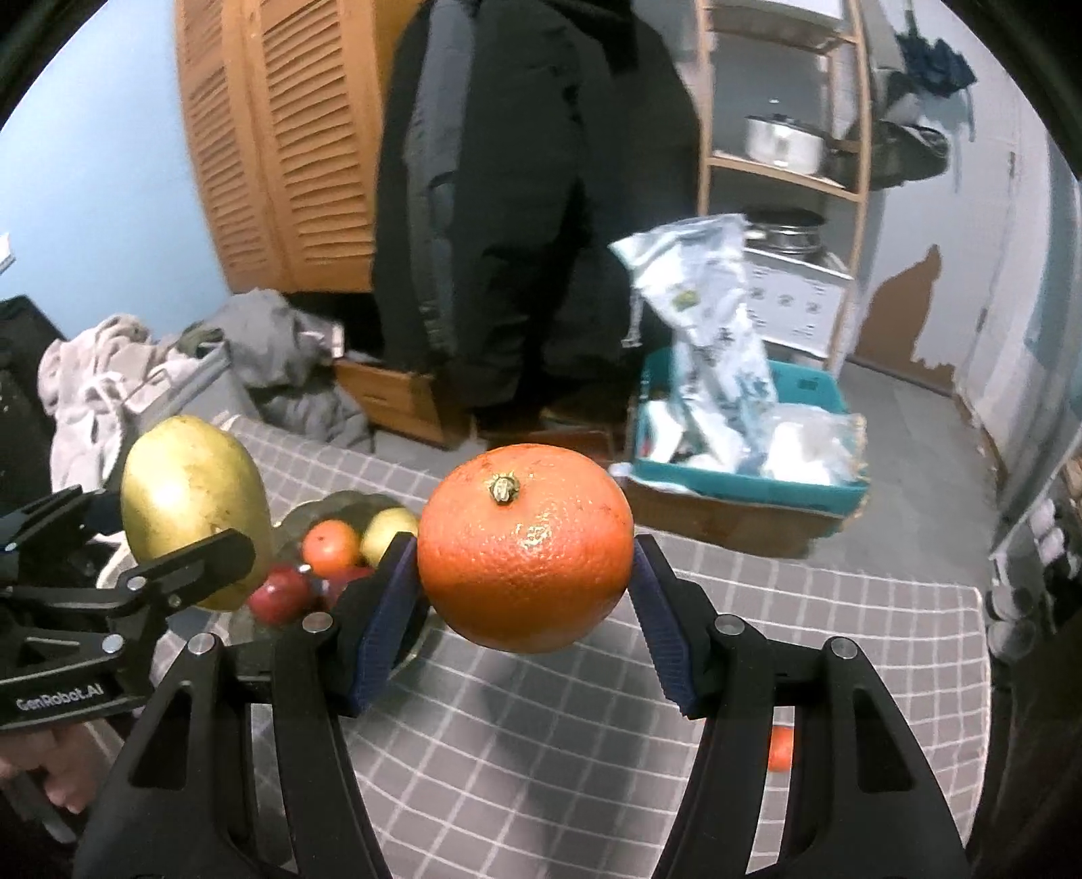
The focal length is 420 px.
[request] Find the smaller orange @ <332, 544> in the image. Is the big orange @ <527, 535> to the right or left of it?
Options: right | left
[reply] right
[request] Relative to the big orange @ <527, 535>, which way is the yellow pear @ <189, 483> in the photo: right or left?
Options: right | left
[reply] left
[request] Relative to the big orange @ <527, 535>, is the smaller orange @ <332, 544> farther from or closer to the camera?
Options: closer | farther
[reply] farther
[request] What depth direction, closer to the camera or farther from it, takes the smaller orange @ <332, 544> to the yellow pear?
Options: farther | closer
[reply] closer
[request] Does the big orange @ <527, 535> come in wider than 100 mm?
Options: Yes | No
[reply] No
